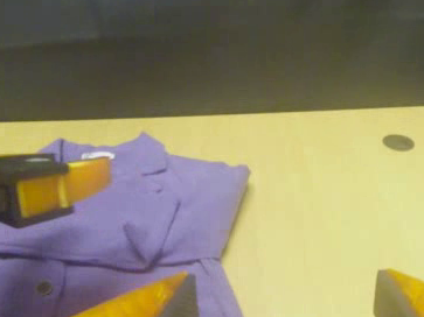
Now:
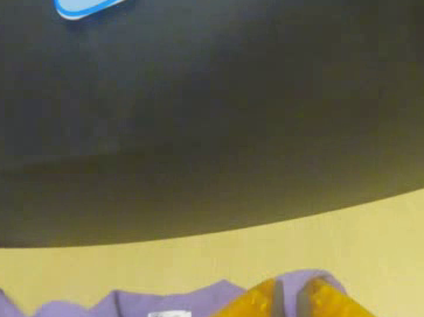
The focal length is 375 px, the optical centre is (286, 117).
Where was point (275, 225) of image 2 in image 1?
[182, 116]
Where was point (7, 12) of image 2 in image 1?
out of view
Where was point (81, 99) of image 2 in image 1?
[82, 5]
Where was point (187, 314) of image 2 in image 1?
[111, 155]
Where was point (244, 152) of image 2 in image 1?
[175, 56]
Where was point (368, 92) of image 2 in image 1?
[260, 31]
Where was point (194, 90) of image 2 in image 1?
[156, 10]
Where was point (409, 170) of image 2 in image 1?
[280, 92]
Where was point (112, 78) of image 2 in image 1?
out of view
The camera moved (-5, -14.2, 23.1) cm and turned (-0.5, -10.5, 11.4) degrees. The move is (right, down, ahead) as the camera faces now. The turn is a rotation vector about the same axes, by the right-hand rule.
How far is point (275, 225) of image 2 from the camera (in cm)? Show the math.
Same point in image 1: (182, 116)
Lens distortion: too large to triangulate
Depth by eye ≈ 46.7 cm
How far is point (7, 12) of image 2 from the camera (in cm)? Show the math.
Same point in image 1: out of view, so can't triangulate
Depth by eye ≈ 34.1 cm
